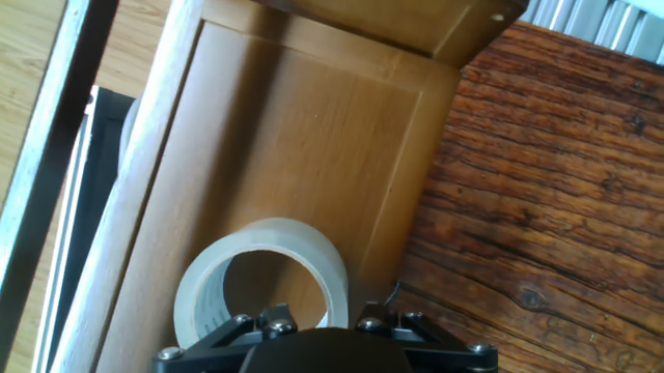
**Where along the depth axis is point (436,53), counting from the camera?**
29.9 centimeters

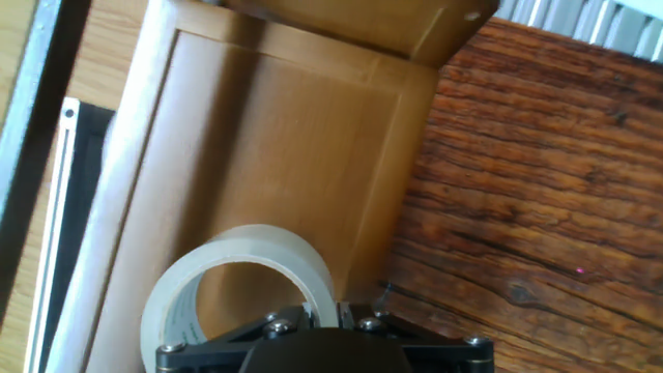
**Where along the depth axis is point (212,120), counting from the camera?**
31.7 centimeters

